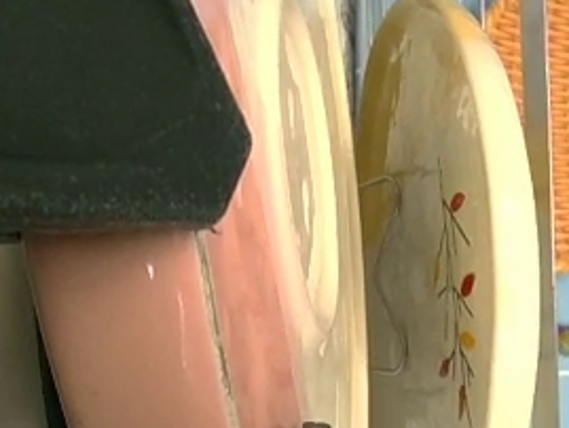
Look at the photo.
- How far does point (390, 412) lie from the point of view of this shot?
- Roughly 0.348 m.
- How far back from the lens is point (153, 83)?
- Roughly 0.072 m.
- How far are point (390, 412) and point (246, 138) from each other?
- Roughly 0.278 m.
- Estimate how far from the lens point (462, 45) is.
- Roughly 0.254 m.
